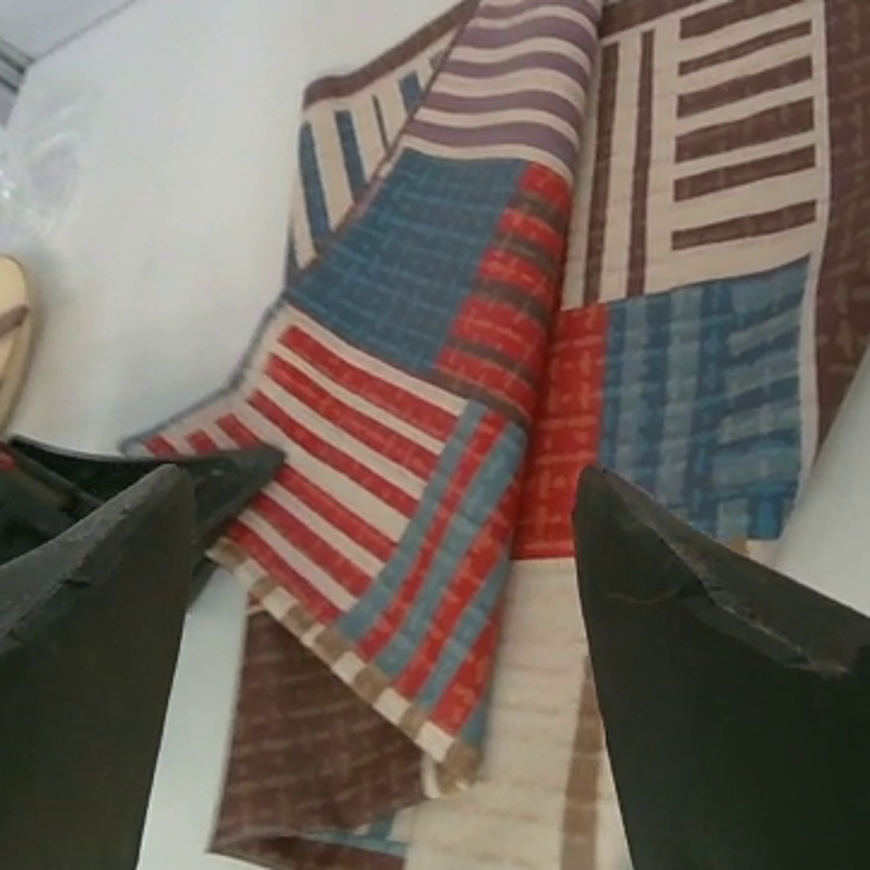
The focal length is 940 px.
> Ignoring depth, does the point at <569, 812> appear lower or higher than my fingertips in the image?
lower
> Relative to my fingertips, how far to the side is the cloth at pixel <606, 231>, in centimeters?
9.3 right
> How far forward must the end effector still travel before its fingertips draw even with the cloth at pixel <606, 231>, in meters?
0.214
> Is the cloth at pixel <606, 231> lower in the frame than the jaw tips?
no
